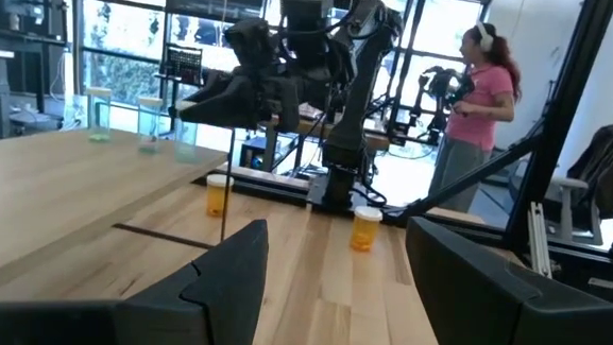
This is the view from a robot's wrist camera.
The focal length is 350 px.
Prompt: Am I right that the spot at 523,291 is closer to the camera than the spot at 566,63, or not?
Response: Yes

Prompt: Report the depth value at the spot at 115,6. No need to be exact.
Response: 390cm

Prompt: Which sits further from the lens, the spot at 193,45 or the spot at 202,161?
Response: The spot at 193,45

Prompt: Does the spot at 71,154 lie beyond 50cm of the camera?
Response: No

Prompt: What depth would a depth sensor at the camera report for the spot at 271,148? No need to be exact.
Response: 208cm

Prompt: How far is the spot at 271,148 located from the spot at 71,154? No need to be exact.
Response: 174cm

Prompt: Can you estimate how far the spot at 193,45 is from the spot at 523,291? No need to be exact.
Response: 434cm

